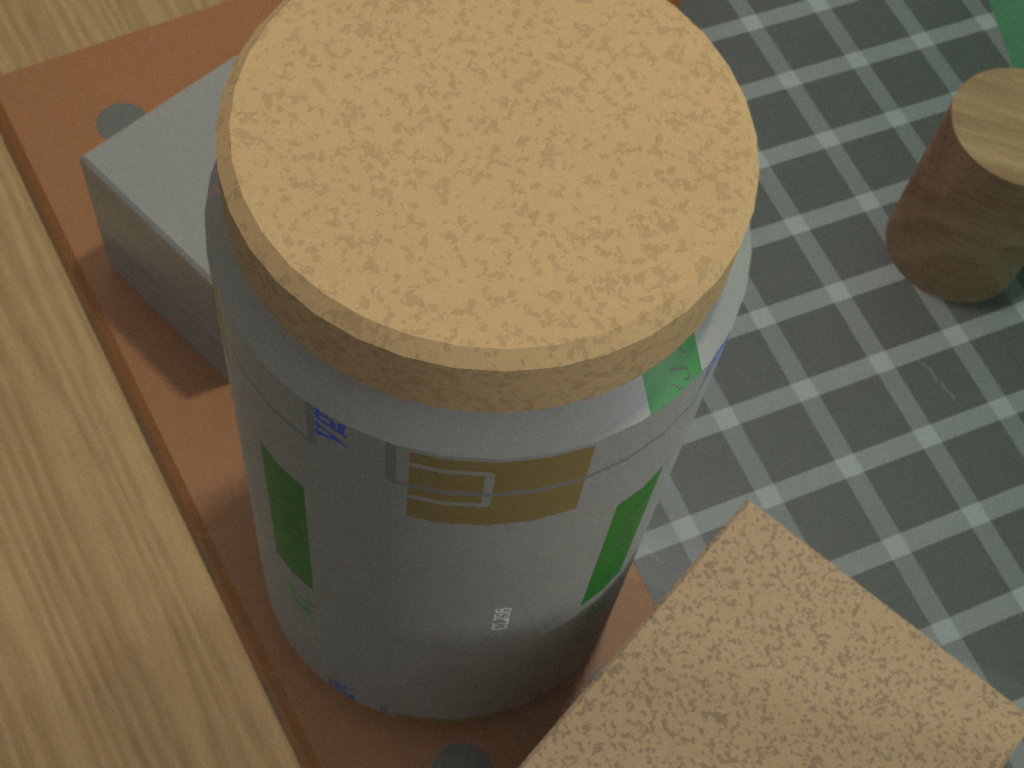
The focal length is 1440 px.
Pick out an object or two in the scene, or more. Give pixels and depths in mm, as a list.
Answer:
- jar [469,321]: 176 mm

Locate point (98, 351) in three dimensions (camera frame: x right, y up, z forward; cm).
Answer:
(-38.2, 3.0, 132.6)

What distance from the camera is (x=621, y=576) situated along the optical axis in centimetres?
27.2

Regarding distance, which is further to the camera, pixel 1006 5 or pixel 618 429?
pixel 1006 5

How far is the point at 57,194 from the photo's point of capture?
362 millimetres

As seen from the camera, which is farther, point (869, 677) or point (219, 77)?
point (219, 77)

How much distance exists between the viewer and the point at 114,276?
1.154ft

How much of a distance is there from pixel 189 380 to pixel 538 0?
16.8 centimetres

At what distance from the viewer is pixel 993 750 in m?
0.254

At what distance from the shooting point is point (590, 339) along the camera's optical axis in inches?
6.95

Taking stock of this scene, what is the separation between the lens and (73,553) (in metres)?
1.230

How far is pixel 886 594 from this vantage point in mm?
328

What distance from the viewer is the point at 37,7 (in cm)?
151.8

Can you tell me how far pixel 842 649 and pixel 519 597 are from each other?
64 mm

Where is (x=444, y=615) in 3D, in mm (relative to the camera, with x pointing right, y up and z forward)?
(-11, -39, 242)

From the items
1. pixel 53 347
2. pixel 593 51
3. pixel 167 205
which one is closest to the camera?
pixel 593 51

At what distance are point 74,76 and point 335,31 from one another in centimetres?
20.8

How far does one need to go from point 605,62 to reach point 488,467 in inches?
2.29
